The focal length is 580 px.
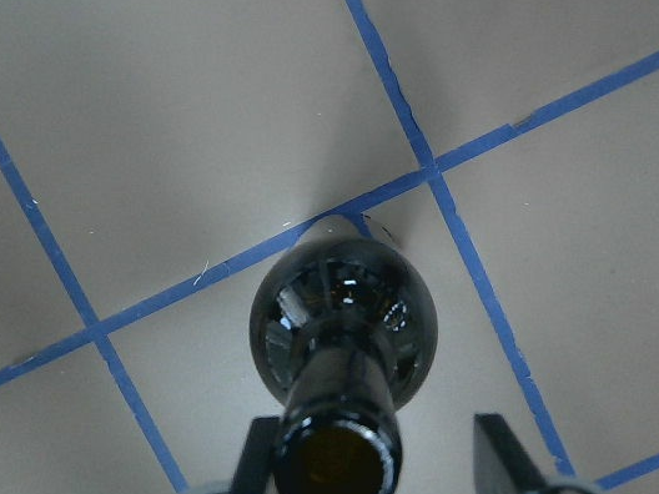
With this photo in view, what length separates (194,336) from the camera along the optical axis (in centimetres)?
38.2

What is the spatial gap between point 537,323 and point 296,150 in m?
0.189

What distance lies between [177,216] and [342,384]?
0.255m

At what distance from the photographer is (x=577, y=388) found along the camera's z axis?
37.5 centimetres

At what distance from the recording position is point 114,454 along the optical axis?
400 millimetres

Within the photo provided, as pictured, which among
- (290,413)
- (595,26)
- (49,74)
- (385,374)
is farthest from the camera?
(49,74)

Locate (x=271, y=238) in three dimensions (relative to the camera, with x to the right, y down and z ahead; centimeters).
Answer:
(-3.7, -0.5, 36.8)

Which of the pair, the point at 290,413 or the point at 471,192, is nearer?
the point at 290,413

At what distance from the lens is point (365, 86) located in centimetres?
34.9

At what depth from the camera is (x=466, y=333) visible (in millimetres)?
373

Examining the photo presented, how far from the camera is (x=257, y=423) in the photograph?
0.152 metres

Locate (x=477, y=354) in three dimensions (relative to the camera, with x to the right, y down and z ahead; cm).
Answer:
(9.6, 7.0, 37.4)

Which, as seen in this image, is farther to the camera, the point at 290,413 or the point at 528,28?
the point at 528,28

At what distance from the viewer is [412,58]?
13.57 inches

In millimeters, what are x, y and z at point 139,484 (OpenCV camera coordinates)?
(-131, 163, 403)

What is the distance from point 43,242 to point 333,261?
0.824 ft

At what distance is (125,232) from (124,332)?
0.219 feet

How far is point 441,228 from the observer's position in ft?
1.186

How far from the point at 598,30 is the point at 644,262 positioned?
14.5cm

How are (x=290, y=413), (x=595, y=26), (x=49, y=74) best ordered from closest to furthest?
(x=290, y=413), (x=595, y=26), (x=49, y=74)

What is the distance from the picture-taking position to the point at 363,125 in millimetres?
353

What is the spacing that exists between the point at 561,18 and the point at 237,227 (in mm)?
234

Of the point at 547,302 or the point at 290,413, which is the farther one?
the point at 547,302
